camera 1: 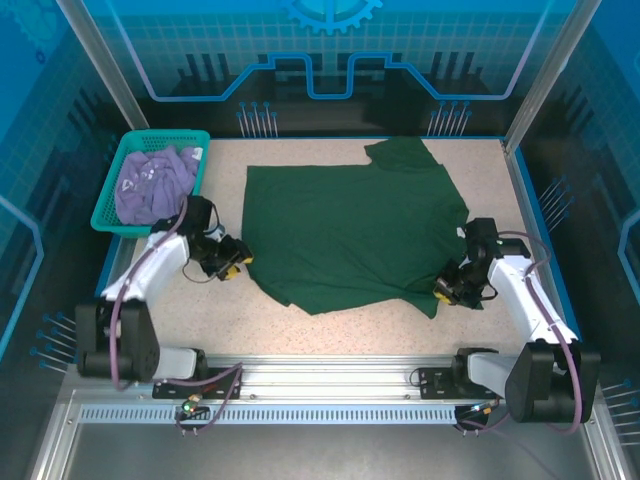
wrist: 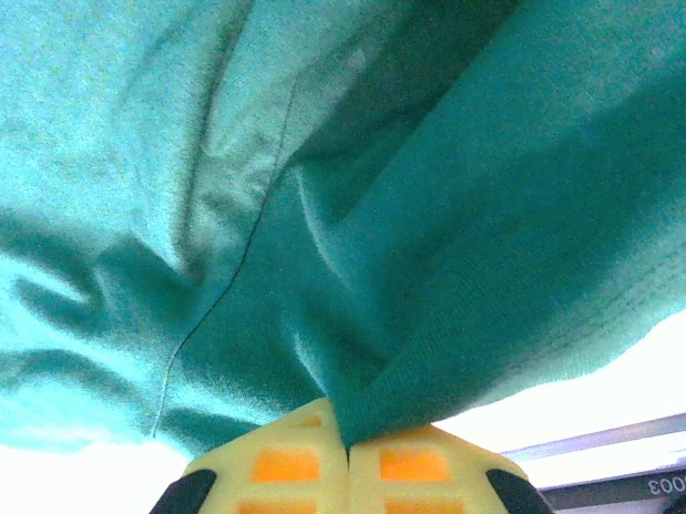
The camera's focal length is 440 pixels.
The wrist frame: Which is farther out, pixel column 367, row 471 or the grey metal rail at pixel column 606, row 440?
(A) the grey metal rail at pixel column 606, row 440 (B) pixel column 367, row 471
A
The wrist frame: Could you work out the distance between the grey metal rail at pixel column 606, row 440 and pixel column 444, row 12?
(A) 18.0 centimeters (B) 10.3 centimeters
A
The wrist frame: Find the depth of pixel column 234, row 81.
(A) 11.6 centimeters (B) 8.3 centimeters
A
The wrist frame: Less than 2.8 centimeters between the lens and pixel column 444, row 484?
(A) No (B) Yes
A
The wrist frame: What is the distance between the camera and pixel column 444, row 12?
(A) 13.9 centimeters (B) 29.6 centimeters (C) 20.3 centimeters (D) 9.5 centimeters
D
